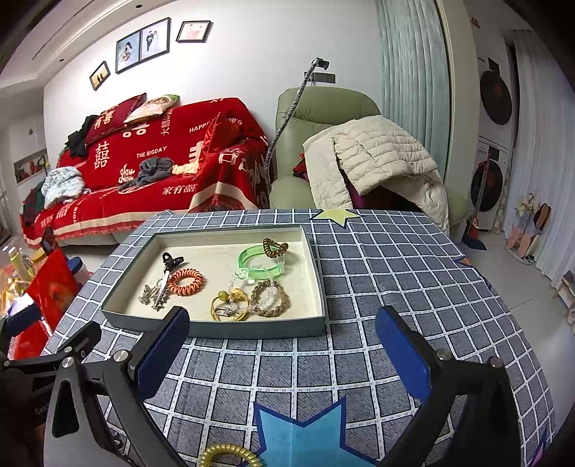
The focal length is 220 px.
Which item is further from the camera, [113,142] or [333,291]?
[113,142]

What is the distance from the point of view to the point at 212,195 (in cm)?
97.8

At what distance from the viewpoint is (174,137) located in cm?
141.8

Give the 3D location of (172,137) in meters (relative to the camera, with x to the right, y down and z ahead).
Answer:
(-0.846, -0.838, 1.418)

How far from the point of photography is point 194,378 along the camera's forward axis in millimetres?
188

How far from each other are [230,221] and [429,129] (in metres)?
1.267

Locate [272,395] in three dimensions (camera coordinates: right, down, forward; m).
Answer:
(-0.008, 0.143, 0.176)

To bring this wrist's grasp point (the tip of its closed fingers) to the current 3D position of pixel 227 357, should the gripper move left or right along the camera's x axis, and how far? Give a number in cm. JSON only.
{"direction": "left", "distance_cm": 5.9}

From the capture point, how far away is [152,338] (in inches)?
2.69

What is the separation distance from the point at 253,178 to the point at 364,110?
887mm

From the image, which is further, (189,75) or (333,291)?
(189,75)

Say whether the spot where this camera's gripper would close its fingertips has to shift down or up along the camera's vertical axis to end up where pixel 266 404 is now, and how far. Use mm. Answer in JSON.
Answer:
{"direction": "down", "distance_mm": 112}

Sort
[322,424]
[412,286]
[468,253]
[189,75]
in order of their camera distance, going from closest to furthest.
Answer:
1. [322,424]
2. [412,286]
3. [468,253]
4. [189,75]

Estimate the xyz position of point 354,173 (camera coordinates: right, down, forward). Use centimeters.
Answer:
(23.7, -23.3, 66.2)

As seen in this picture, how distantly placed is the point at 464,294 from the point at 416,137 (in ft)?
4.198

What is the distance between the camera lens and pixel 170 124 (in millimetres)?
1386

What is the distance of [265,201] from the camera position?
3.814ft

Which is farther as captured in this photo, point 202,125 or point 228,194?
point 202,125

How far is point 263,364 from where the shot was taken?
207 mm

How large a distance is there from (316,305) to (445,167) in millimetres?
1336

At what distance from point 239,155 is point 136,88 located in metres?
1.701

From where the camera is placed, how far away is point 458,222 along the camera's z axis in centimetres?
78.5

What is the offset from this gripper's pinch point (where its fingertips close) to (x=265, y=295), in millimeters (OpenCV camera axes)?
(-23, 30, 162)

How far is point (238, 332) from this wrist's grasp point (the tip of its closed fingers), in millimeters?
122

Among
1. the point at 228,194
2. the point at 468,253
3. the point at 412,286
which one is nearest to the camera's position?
the point at 412,286

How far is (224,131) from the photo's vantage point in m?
1.094

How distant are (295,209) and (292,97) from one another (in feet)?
3.306
